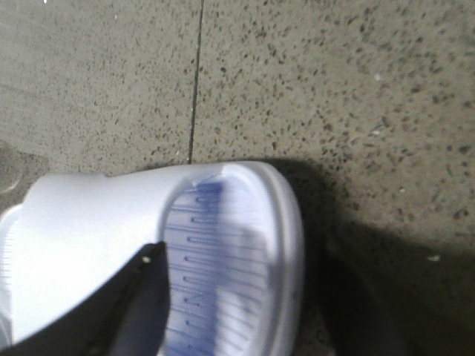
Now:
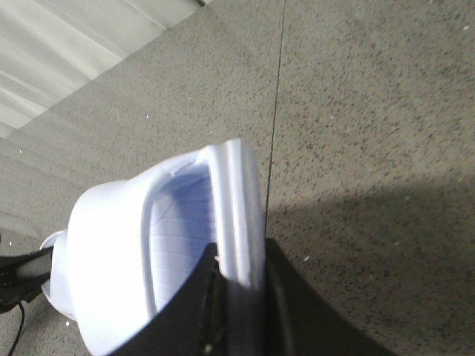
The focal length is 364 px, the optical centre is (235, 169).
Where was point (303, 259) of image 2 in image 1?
hidden
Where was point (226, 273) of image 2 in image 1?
moved
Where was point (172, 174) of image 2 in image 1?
moved
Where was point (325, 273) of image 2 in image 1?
hidden
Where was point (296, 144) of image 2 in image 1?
[238, 28]
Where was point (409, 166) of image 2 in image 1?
[470, 65]
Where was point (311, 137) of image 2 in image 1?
[264, 11]
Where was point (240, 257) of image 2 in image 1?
moved
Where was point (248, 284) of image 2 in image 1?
moved
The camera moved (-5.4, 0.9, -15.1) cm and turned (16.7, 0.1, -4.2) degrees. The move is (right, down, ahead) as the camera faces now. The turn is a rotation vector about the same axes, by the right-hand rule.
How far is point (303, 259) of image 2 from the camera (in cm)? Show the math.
Same point in image 1: hidden, so can't triangulate
Depth by eye ≈ 29.0 cm
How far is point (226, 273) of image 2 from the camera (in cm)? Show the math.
Same point in image 1: it moved, so can't triangulate
Depth by eye ≈ 9.6 cm
